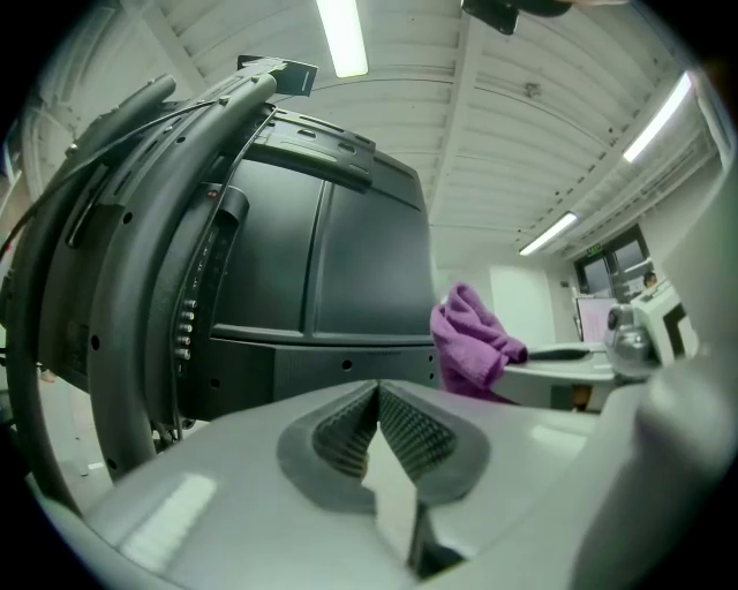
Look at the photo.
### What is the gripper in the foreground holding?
There is nothing visible between its jaws.

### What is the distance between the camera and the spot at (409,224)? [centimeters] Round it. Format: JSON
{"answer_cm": 38}

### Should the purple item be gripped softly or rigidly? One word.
Softly

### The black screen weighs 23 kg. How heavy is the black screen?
The black screen weighs 23 kg.

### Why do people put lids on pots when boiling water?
A lid traps heat, so the water boils faster.

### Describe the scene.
A gripper with dark, textured pads is in the foreground, facing the back of a large black screen with thick dark tubes on the left. A purple cloth hangs to the right, by what looks like another gripper. The room has a white ceiling with bright strip lights.

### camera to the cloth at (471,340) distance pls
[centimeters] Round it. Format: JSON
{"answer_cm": 13}

